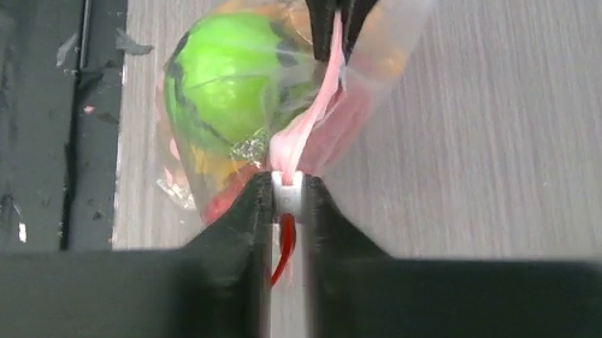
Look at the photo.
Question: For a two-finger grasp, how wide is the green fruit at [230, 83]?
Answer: 76 mm

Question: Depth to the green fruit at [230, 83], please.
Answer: 226 mm

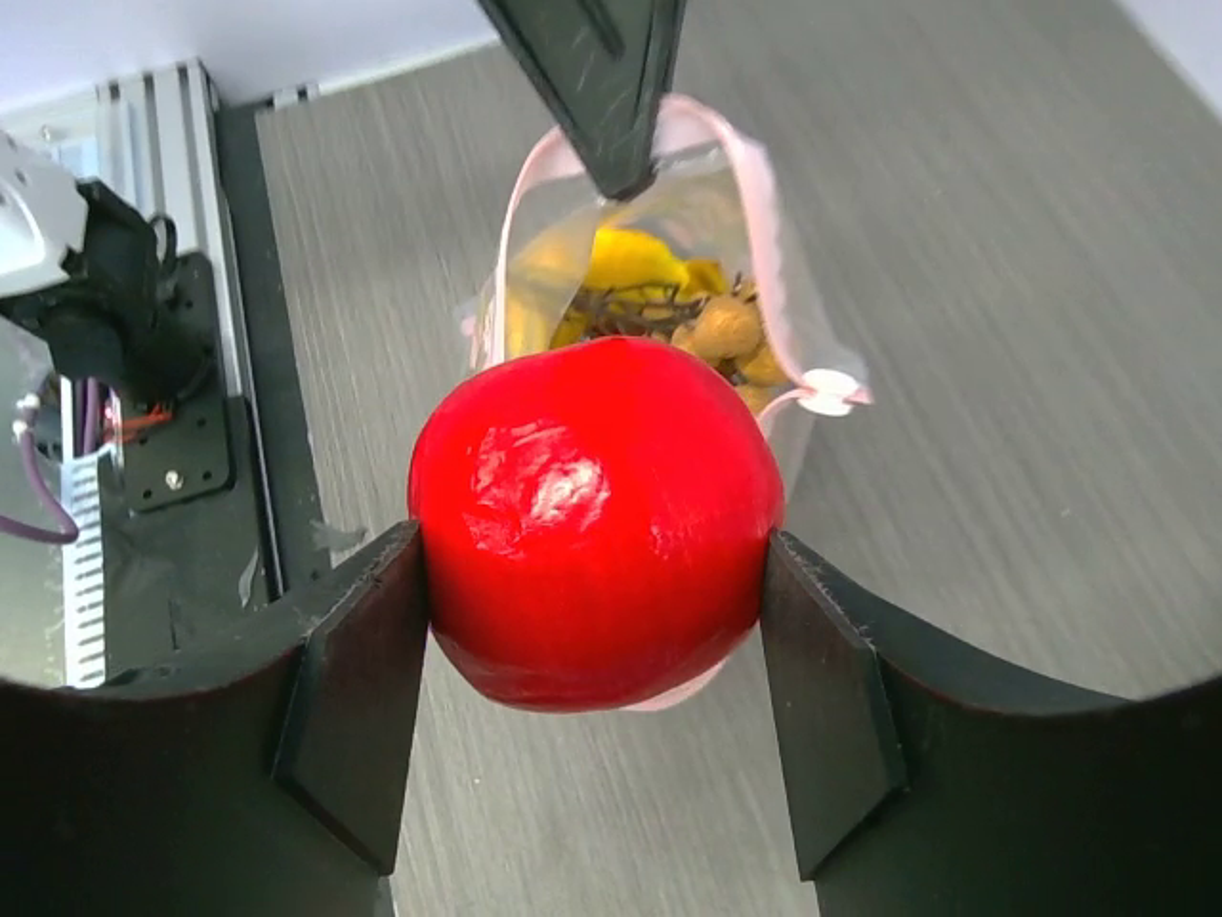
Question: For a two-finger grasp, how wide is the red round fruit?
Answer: 67 mm

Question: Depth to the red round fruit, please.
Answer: 121 mm

